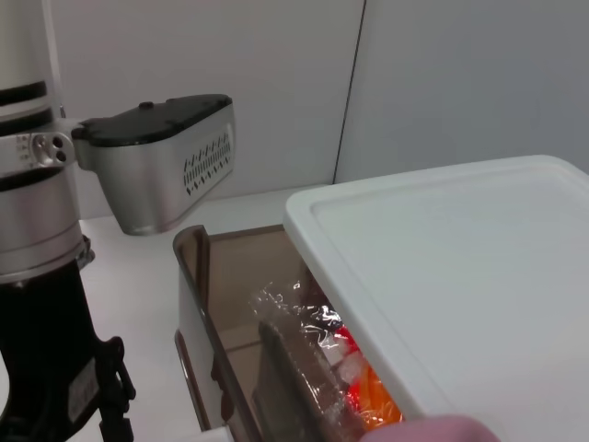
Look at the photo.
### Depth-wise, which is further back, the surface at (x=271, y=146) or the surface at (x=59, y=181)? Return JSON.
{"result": "surface at (x=271, y=146)"}

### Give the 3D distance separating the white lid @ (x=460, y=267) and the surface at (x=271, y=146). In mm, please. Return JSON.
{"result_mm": 587}

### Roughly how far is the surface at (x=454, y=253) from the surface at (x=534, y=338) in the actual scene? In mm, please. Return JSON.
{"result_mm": 63}

